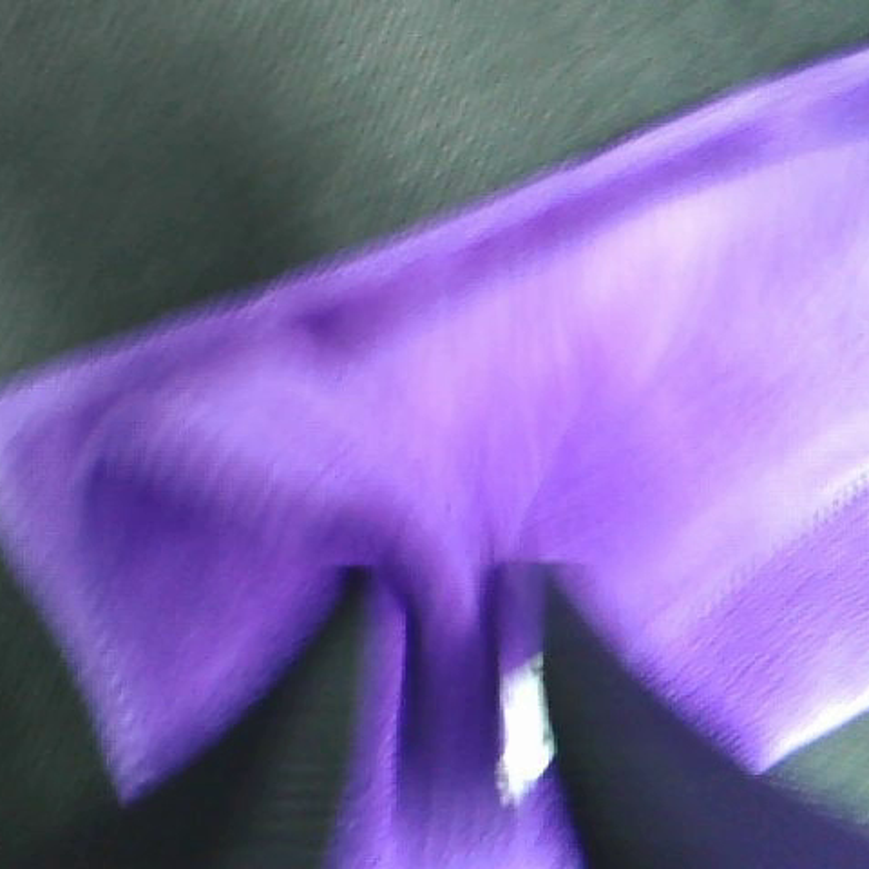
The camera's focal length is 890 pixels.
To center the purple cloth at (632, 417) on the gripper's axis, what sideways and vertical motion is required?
right 3.7 cm, then up 0.7 cm

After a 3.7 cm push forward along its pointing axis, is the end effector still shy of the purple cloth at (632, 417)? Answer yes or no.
yes

